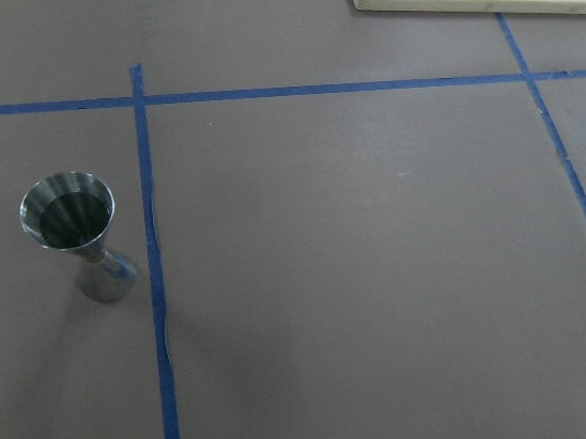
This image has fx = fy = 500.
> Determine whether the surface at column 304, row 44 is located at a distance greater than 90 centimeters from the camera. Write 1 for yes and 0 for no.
0
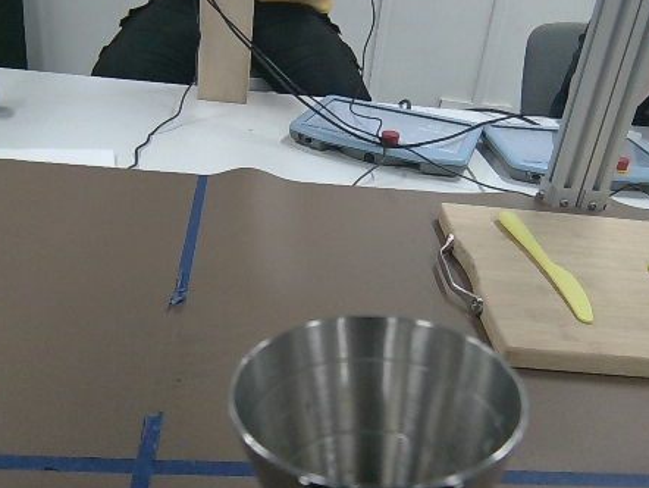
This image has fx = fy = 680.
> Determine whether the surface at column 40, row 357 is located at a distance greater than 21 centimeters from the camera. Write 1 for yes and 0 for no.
1
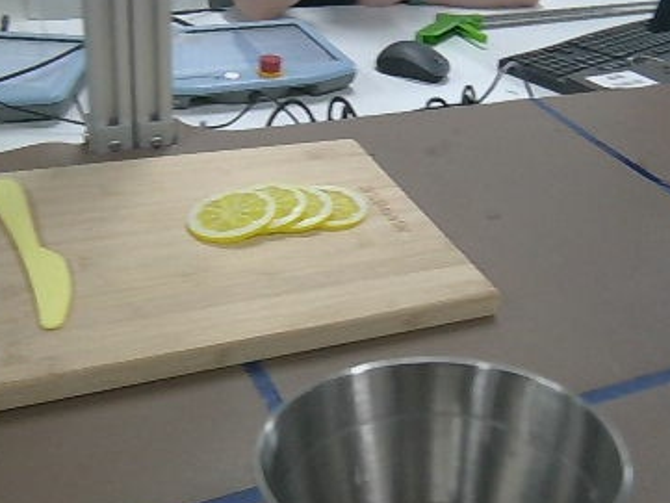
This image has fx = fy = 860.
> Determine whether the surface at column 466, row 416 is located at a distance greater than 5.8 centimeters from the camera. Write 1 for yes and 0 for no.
1
